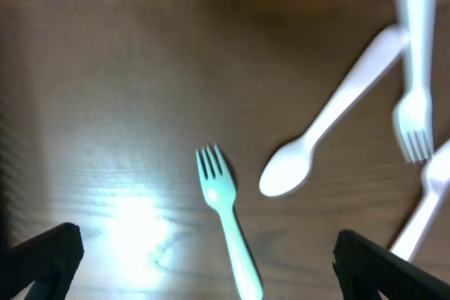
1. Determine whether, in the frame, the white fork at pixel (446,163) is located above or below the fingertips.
Above.
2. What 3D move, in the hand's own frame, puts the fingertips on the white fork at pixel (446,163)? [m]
Right by 0.207m, down by 0.037m, forward by 0.135m.
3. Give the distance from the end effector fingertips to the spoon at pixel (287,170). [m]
0.148m.
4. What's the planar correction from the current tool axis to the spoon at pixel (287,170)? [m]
Right by 0.067m, down by 0.039m.
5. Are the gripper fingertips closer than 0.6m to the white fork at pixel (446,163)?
Yes.
